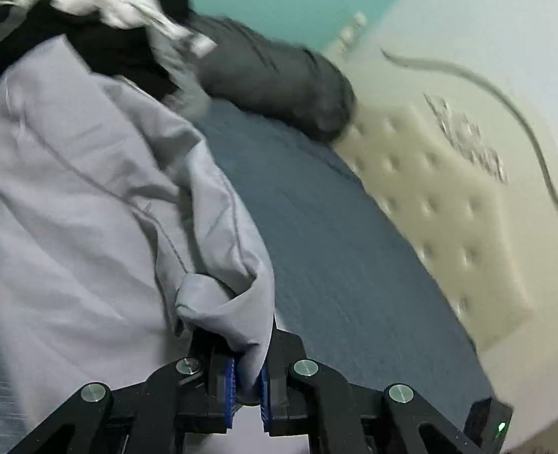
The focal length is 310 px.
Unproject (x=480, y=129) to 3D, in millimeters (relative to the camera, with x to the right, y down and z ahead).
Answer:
(605, -281, 746)

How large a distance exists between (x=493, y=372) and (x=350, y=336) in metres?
0.552

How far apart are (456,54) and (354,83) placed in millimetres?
429

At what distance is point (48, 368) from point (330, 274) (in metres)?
0.491

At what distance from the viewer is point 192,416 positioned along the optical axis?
61 millimetres

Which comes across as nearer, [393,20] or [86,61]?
[86,61]

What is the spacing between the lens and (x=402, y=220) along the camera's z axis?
35.60 inches

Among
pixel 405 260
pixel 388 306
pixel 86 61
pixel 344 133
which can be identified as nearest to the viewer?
pixel 86 61

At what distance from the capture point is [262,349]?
8.0cm

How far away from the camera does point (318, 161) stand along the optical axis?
3.122 ft

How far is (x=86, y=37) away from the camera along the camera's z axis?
1.152 feet

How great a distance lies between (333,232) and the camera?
0.677 metres

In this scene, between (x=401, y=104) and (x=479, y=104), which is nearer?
(x=479, y=104)

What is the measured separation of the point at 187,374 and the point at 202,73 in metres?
0.855

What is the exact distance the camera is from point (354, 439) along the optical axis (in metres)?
0.052

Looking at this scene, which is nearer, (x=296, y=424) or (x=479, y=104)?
(x=296, y=424)

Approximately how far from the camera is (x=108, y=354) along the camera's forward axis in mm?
112

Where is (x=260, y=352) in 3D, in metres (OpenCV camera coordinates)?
(-0.005, 0.034, 0.080)

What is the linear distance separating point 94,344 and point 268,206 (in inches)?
19.29

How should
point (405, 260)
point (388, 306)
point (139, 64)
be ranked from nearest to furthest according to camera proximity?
point (139, 64)
point (388, 306)
point (405, 260)

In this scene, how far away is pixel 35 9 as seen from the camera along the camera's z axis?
272 millimetres

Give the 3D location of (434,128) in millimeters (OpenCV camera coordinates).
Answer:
(495, -302, 857)

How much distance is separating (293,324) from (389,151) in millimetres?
756
